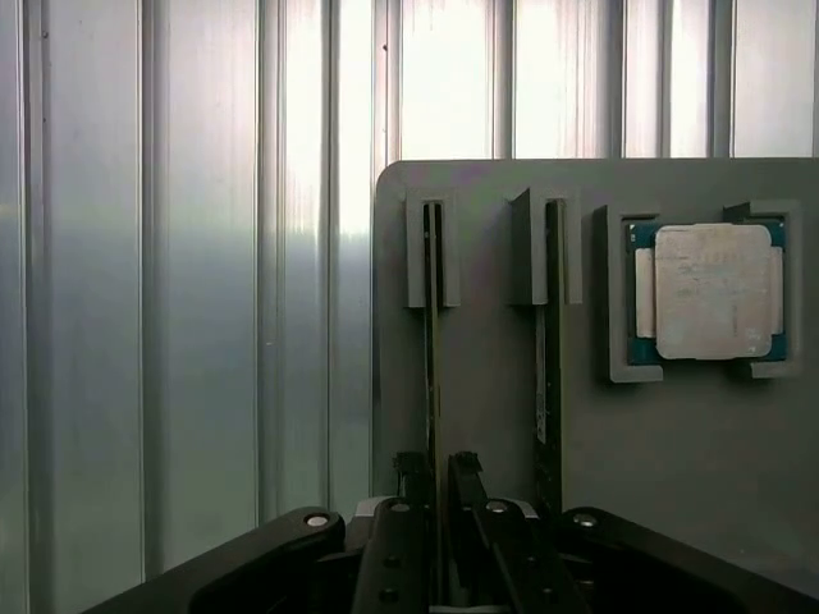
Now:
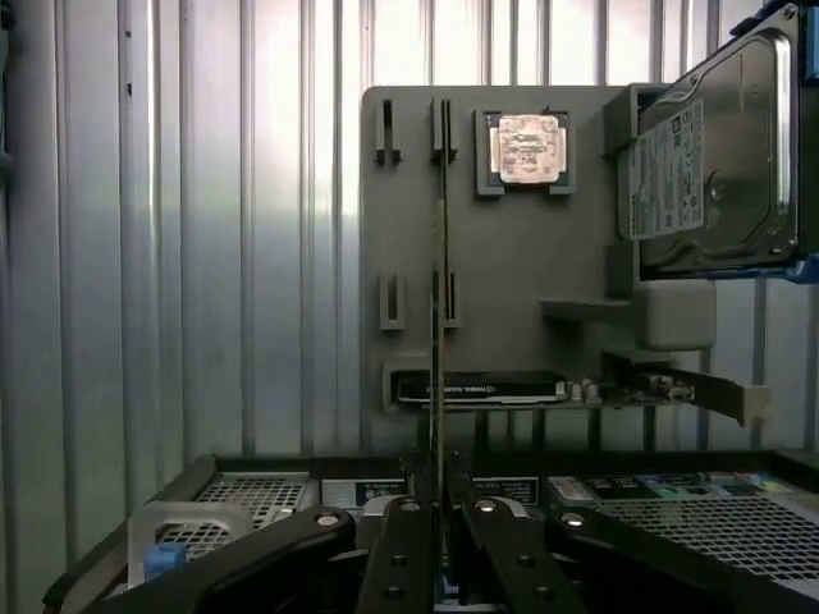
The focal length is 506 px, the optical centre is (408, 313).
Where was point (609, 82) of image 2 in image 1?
out of view
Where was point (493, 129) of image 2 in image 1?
[641, 252]
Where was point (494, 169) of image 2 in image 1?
[643, 331]
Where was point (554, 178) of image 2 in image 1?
[761, 349]
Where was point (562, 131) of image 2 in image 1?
[776, 253]
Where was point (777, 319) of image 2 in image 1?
out of view
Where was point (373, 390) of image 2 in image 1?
out of view
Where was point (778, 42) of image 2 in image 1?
out of view
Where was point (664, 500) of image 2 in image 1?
out of view
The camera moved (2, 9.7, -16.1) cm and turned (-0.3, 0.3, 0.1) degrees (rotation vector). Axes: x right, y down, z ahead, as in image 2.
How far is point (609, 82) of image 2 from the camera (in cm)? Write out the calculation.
Same point in image 1: out of view, so can't triangulate
Depth by eye ≈ 34.3 cm
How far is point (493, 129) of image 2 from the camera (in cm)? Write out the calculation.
Same point in image 1: (641, 252)
Lens distortion: small
Corrected for the turn = (641, 252) rotated by (0.3, -0.3, -0.1) degrees = (638, 249)
Shift in x = 638 − 493 = 145 px
Pixels from centre = 638 − 408 = 230 px
Depth = (focal length × move right − pixels from centre × move ahead) ÷ shift = (506 × 2 − 230 × (-16.1)) ÷ 145 = (1012 − (-3703)) ÷ 145 = 4715 ÷ 145 = 32.5 cm
